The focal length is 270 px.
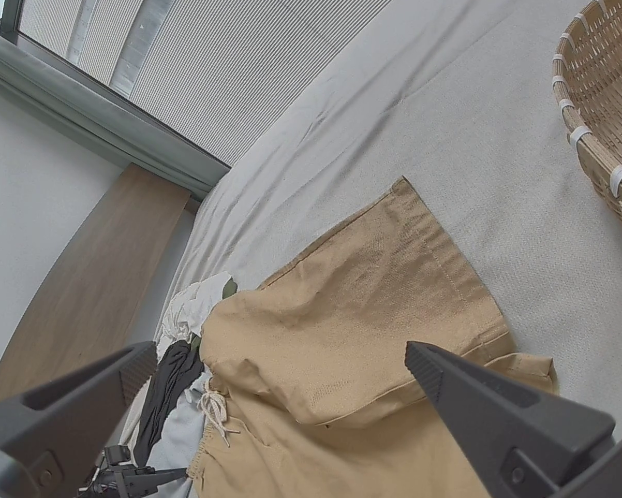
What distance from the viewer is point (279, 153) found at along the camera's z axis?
30.29 inches

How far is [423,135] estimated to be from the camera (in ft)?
1.075

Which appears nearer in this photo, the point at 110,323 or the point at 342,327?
the point at 342,327

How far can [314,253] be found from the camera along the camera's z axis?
40.2cm

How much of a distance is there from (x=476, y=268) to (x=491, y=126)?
16.1 cm

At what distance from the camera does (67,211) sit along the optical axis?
93.7cm

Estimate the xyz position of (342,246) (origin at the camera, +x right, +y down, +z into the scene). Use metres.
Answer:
(0.040, -0.003, 0.346)

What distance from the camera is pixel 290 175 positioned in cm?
61.6

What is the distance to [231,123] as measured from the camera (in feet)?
3.911

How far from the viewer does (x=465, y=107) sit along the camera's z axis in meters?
0.282

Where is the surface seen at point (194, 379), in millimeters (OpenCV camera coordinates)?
(-217, 258, 472)

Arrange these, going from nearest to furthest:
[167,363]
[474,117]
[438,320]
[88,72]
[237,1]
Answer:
1. [438,320]
2. [474,117]
3. [167,363]
4. [237,1]
5. [88,72]

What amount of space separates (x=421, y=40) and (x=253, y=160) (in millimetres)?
732

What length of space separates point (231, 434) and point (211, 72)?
4.230 ft

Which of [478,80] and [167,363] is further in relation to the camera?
[167,363]

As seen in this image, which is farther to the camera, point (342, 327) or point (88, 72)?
point (88, 72)

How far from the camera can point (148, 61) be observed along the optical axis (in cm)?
92.8

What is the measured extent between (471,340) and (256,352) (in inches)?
9.89

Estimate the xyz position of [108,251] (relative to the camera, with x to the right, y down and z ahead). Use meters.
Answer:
(-0.867, 0.033, 0.971)

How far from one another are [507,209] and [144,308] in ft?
4.161

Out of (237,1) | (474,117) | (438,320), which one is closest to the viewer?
(438,320)

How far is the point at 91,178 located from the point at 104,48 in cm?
67.8

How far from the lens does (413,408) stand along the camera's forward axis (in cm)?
19.6
